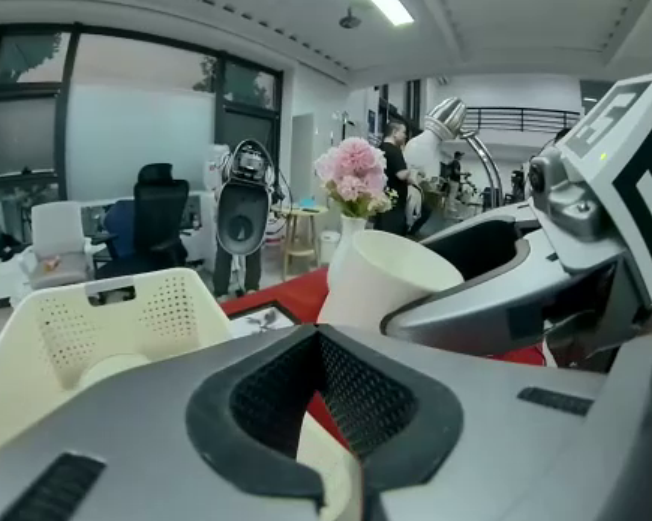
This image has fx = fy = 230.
Estimate depth: the surface at (168,78). I need it in metres. Answer in JSON.
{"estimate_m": 1.607}
From the camera's point of view, which is nearer: the held cup at (381,276) or the surface at (134,83)? Answer in JSON.
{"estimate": "held cup at (381,276)"}
What's the spatial distance between the surface at (168,78) and the held cup at (381,276), in metres? Answer in JSON.
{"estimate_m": 2.956}
If you measured from the camera, would the surface at (361,381) or the surface at (266,117) be closer? Answer in JSON.
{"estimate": "surface at (361,381)"}
Is it the case that the surface at (224,95) is closer to the camera than the surface at (373,345)? Answer in JSON.
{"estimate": false}
Let me know the depth of the surface at (352,348). I need it in metres. Answer in JSON.
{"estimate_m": 0.084}
